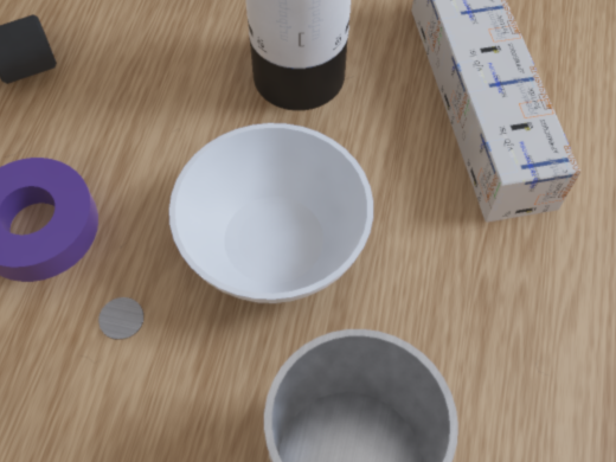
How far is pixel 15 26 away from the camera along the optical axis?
0.478 m

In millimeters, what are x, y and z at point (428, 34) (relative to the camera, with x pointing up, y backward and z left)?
(126, -488, -77)

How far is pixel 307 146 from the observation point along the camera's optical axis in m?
0.424

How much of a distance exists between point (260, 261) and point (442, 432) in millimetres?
152

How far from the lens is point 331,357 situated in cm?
33.2

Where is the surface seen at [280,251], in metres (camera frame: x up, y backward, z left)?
(-0.012, -0.423, 0.016)

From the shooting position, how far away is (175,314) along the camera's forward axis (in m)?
0.409

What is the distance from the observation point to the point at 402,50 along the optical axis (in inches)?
19.71

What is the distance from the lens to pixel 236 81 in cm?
48.8

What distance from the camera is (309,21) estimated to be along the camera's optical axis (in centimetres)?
41.0

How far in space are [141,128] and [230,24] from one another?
0.101 meters

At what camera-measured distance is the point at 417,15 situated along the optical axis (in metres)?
0.505
